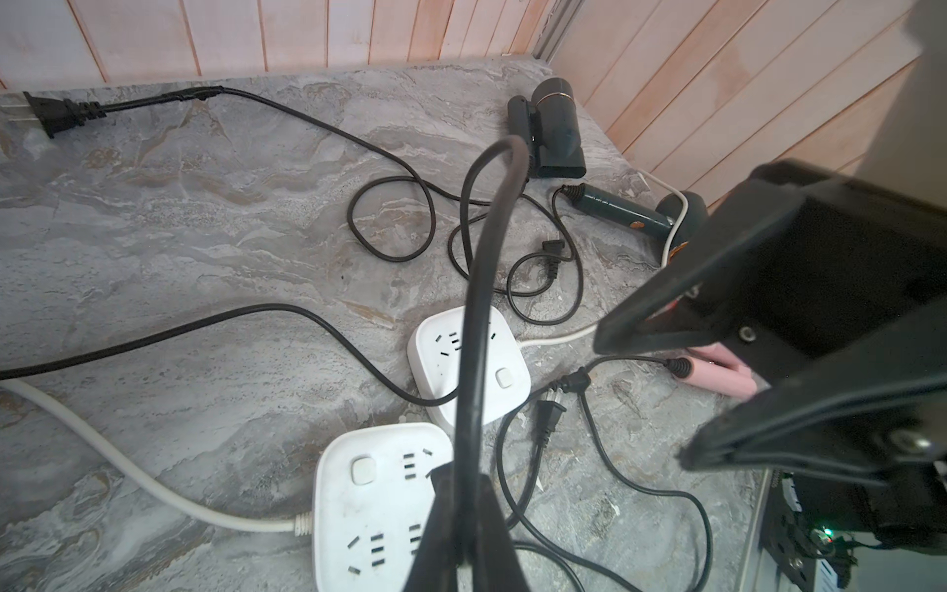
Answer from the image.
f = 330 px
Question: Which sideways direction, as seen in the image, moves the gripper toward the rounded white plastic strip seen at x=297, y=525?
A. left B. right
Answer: A

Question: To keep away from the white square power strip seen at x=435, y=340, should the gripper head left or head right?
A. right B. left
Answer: A

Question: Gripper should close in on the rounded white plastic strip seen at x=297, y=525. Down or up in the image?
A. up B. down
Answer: B

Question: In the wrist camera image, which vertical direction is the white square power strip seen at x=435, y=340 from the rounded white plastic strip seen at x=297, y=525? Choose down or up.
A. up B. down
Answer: A

